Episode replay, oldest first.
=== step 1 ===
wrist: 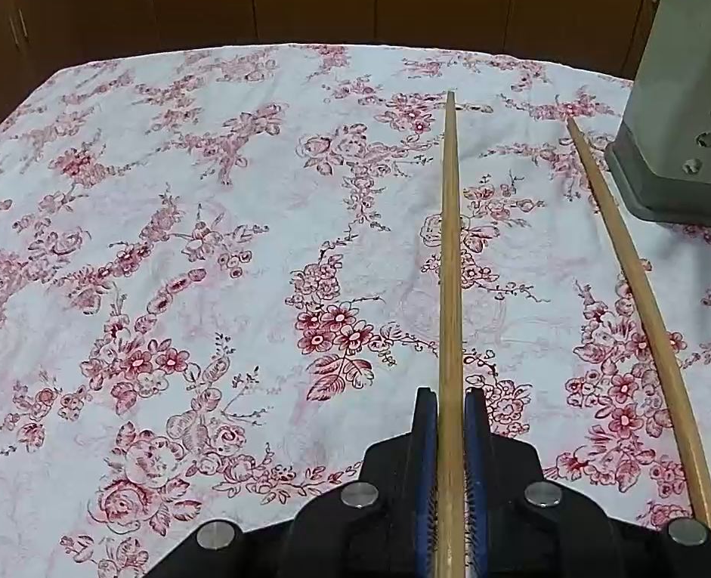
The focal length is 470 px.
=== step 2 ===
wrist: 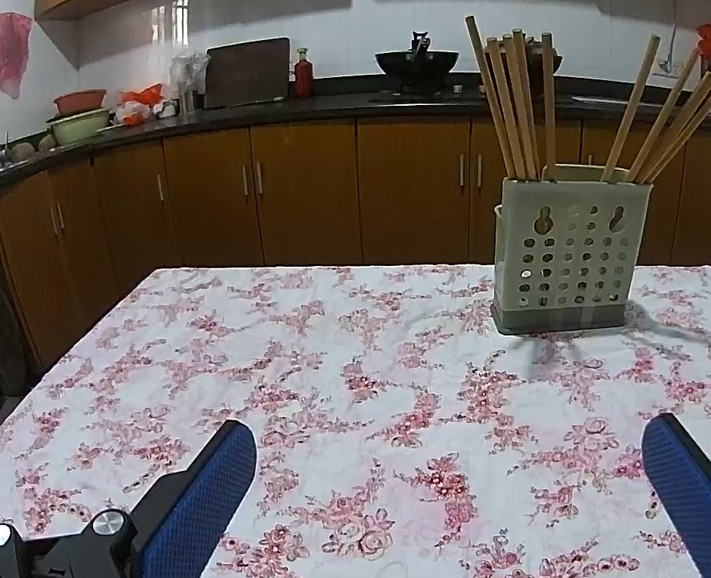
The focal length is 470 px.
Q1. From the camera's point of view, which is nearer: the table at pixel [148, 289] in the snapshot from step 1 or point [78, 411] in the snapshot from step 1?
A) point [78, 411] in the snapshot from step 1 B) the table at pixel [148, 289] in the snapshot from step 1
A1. A

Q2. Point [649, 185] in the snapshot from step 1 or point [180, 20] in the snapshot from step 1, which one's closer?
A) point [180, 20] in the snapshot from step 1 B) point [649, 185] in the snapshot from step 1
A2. B

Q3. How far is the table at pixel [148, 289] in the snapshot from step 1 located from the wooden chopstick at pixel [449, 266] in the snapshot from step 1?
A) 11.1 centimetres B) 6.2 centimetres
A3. A

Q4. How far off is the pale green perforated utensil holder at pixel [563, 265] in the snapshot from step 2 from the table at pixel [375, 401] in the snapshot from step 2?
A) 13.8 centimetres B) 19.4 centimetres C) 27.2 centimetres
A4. B

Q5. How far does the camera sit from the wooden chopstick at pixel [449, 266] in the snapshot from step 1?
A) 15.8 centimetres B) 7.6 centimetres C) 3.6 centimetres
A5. A

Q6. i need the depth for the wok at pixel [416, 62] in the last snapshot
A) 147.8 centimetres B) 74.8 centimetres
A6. A

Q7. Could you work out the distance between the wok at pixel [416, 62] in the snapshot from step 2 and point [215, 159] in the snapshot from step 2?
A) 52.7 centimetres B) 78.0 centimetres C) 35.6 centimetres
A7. B

